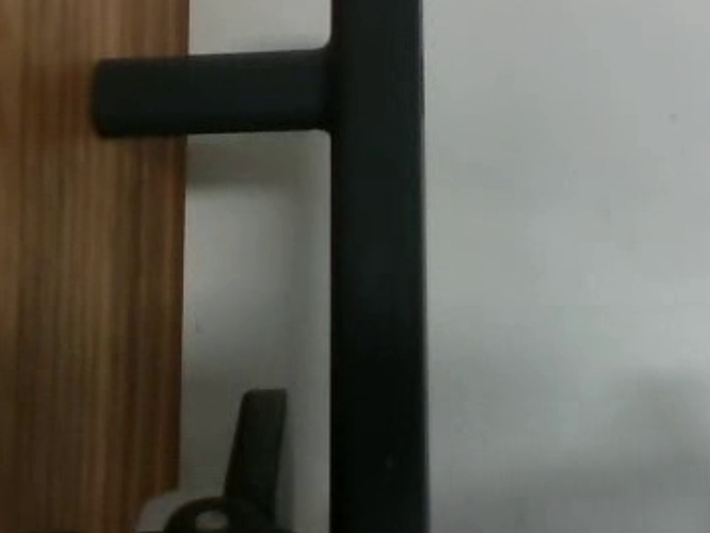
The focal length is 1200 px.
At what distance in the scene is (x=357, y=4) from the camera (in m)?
0.20

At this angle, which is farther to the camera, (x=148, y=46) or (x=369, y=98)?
(x=148, y=46)

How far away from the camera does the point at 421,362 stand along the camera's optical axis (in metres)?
0.18

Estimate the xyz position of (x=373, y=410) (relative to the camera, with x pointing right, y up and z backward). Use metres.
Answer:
(0.003, -0.022, -0.182)

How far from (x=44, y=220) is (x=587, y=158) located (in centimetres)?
11.8

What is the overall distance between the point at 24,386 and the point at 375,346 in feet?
0.17

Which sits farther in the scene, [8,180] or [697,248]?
[697,248]

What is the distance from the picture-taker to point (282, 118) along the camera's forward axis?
20.3 centimetres

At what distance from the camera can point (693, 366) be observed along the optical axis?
0.785 ft

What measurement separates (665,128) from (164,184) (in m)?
0.10

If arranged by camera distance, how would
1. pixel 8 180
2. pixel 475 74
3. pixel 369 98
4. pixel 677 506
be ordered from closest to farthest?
pixel 8 180 → pixel 369 98 → pixel 677 506 → pixel 475 74

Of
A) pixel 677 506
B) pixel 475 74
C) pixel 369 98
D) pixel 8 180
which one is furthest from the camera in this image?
pixel 475 74

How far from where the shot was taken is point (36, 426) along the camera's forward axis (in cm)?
17.8

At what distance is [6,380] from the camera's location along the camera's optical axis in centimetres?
16.8

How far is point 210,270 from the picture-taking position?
26.2 centimetres

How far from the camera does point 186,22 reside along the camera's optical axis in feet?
0.89

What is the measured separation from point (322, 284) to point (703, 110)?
0.09m

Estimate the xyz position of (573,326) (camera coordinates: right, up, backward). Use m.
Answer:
(0.044, -0.012, -0.245)

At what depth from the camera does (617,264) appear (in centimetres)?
24.6

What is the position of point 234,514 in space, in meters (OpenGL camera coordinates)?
(-0.014, -0.028, -0.136)

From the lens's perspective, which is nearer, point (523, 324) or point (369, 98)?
point (369, 98)

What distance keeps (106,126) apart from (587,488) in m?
0.12
